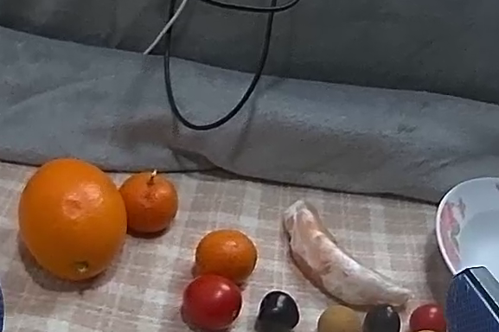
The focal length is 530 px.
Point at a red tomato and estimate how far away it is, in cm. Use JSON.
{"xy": [211, 304], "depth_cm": 27.7}
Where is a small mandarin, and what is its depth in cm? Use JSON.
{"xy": [150, 203], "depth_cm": 33.2}
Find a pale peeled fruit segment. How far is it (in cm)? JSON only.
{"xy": [338, 266], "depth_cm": 31.0}
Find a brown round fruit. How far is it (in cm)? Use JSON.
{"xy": [338, 330], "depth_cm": 27.5}
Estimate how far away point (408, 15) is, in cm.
39.4
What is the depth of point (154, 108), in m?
0.388
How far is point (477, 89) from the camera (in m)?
0.422
